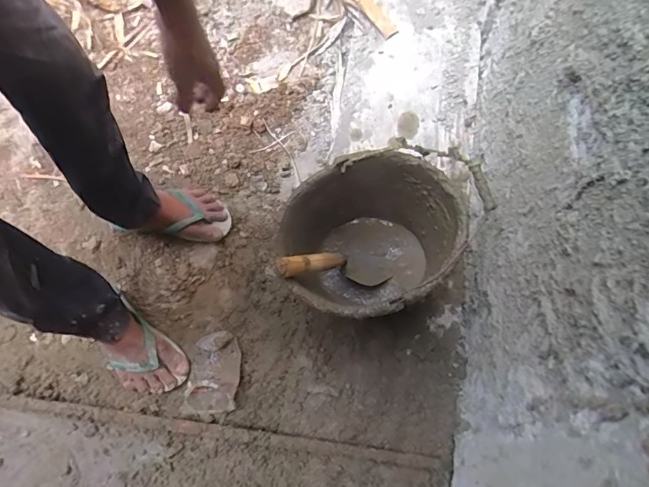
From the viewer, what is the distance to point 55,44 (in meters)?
0.533

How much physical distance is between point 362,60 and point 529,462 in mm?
918

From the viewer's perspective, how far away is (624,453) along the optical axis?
31.2 cm

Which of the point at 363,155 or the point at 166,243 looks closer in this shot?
the point at 363,155

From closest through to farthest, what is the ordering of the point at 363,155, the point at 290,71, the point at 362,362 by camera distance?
the point at 363,155
the point at 362,362
the point at 290,71

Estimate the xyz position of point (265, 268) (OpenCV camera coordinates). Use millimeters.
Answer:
(-132, 57, 993)

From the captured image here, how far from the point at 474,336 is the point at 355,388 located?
9.32 inches

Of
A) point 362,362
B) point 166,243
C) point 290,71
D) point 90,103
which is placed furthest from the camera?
point 290,71

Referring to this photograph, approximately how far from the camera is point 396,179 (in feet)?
2.438

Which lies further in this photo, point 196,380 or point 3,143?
point 3,143

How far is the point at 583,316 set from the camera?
16.62 inches

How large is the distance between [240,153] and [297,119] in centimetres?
16.7

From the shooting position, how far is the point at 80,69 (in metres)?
0.584

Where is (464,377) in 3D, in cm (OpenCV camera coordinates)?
(24.8, 23.7, 79.0)

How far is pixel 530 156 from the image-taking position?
2.087ft

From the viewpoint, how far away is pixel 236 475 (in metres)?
0.775

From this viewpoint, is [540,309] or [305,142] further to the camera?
[305,142]

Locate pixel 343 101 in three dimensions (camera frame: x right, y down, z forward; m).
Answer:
(0.045, -0.343, 1.075)

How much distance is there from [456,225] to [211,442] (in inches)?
22.33

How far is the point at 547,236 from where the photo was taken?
532 millimetres

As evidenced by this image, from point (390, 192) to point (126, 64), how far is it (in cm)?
82.3

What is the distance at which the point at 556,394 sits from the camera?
0.459m

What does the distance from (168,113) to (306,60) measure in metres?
0.377
